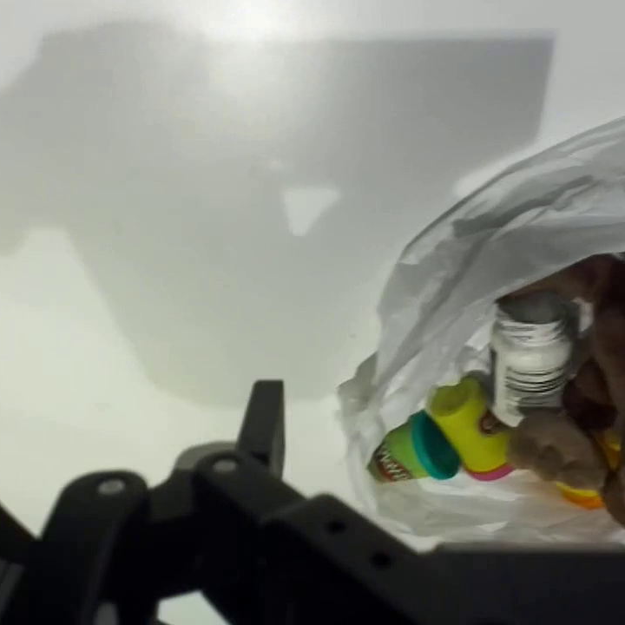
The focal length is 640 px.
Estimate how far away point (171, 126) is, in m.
0.341
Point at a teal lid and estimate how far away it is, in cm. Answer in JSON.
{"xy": [440, 461], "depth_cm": 42.3}
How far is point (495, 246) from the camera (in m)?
0.332
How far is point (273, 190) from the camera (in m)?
0.362
